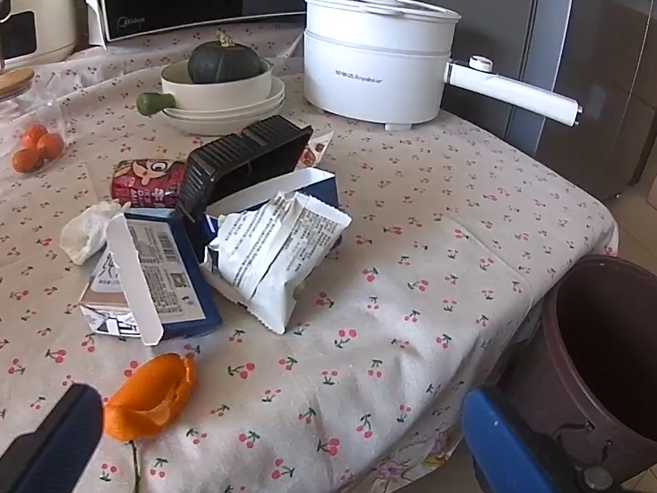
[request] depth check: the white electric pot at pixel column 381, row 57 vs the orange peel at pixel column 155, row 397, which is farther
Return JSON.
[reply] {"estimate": "white electric pot"}
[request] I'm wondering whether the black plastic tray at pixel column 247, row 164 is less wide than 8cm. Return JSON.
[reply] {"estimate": true}
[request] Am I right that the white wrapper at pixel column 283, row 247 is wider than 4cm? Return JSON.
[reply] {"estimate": true}
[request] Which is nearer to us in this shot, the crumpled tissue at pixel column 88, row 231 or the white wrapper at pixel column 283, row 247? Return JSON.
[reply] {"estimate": "white wrapper"}
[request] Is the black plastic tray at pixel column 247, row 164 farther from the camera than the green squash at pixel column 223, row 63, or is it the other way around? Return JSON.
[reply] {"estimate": "green squash"}
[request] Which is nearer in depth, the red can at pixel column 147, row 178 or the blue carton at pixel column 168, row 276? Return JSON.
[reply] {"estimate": "blue carton"}
